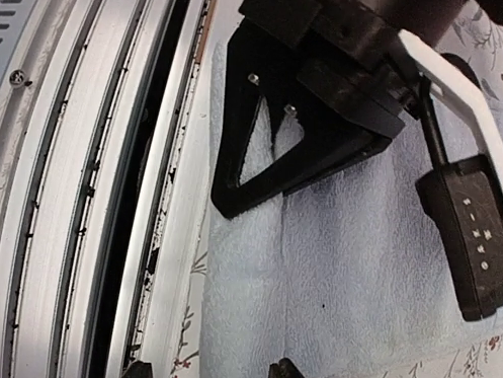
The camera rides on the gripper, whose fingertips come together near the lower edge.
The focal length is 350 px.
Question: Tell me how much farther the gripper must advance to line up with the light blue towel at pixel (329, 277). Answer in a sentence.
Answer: Looking down the gripper's axis, the fingertips are behind the light blue towel at pixel (329, 277) by 0.074 m.

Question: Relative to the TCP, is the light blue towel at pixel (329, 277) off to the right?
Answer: yes

